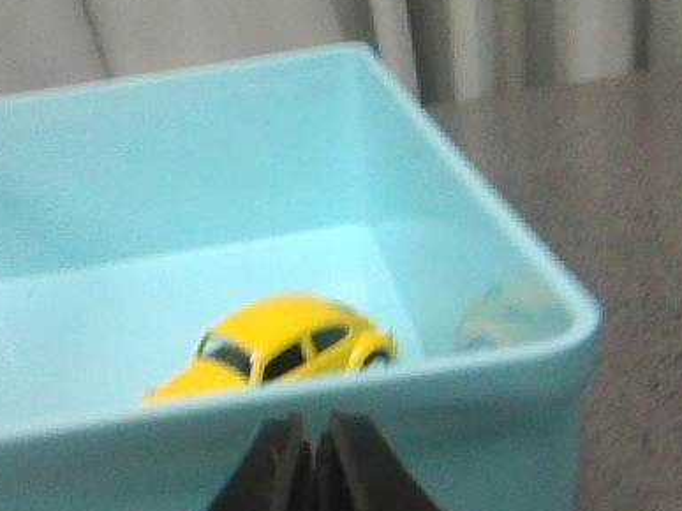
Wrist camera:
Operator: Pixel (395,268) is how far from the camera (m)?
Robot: Looks like 0.393 metres.
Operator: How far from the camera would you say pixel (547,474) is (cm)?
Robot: About 16.8 centimetres.
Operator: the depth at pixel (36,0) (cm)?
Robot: 61.1 centimetres or so.
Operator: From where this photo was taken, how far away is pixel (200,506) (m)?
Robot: I'd say 0.161 metres.
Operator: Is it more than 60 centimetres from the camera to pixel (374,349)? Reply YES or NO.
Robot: NO
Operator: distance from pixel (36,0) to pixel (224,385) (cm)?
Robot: Somewhere around 43.2 centimetres.
